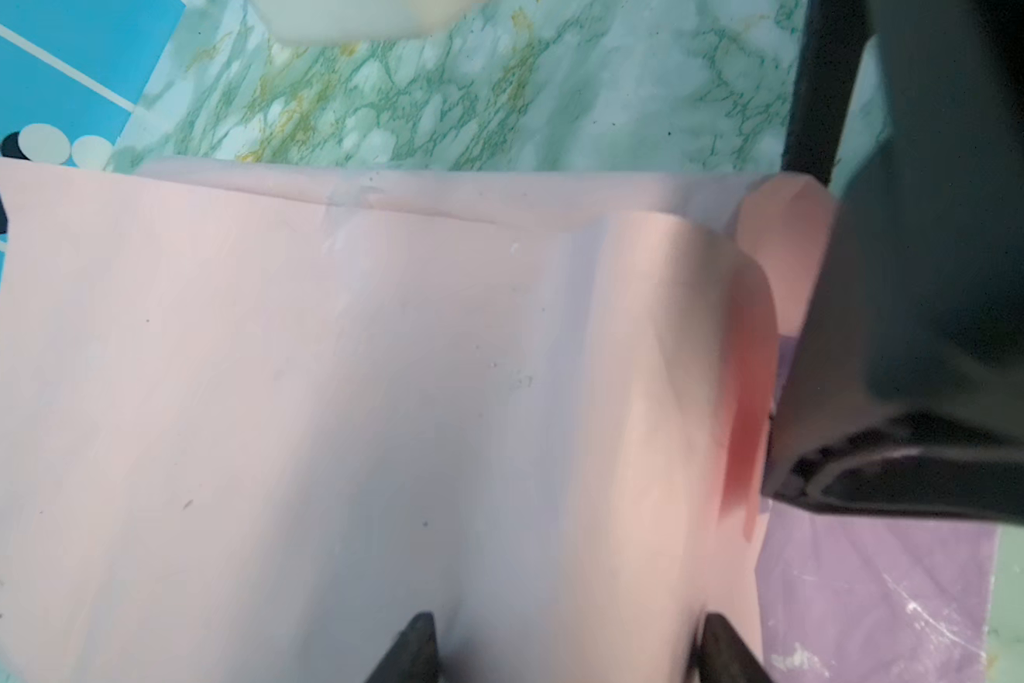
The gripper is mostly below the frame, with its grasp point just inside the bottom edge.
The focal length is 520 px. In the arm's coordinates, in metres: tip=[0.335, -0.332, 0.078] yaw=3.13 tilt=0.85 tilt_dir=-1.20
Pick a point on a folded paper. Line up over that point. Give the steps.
Folded paper: pixel (312, 394)
Spot straight below the gripper: (560, 642)
Offset right in the image ≈ -0.057 m
Offset up in the image ≈ 0.046 m
Image right, in the arm's axes = (cos(yaw), sin(yaw)) = (cos(3.13), sin(3.13)) = (-1.000, 0.012)
Image up, in the arm's axes = (-sin(yaw), cos(yaw)) = (-0.012, -1.000)
Move = offset right × image right + offset up × image up = -0.057 × (-1.000, 0.012) + 0.046 × (-0.012, -1.000) = (0.056, -0.047) m
New position = tip + move = (0.335, -0.332) + (0.056, -0.047) = (0.391, -0.379) m
Length of the move = √(0.056² + (-0.047)²) = 0.073 m
Lined up before moving (within 0.02 m)? 0.073 ≥ 0.02, so no
